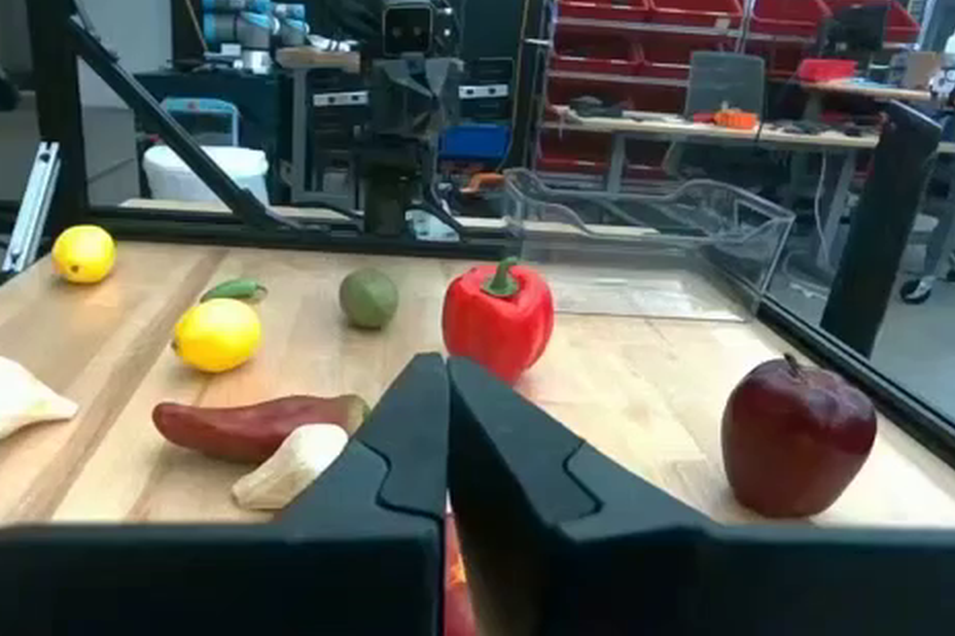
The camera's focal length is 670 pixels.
> Which is nearest the camera out of the lemon at (219,330) and the red apple at (799,418)?
Options: the lemon | the red apple
the red apple
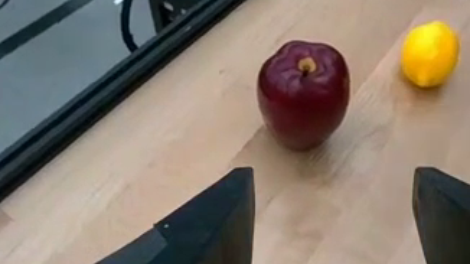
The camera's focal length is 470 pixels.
> Which is nearest the camera out of the apple at (303,81) and the lemon at (430,44)?
Options: the lemon | the apple
the apple
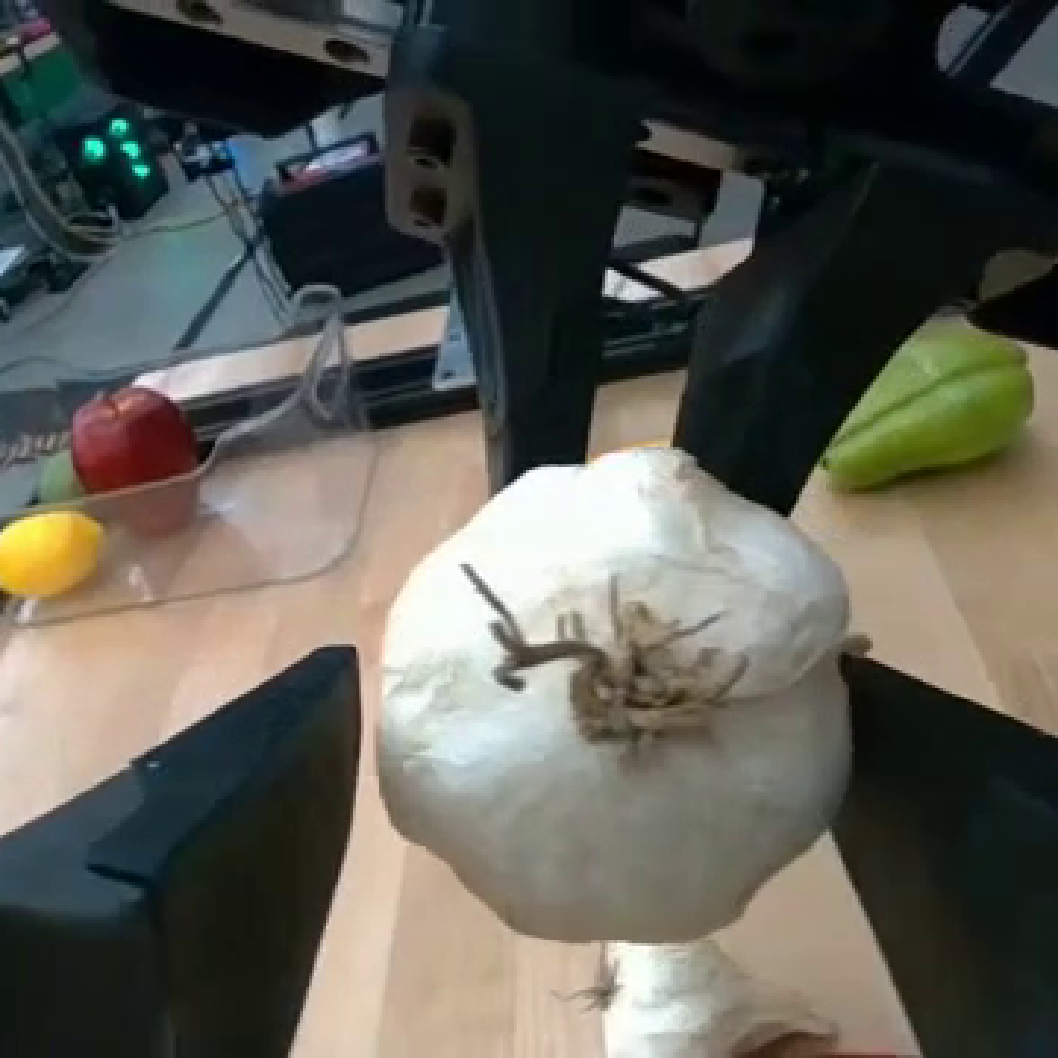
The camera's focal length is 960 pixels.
> Which is nearest the camera out of the lemon at (42,553) and the garlic at (618,703)?
Options: the garlic | the lemon
the garlic
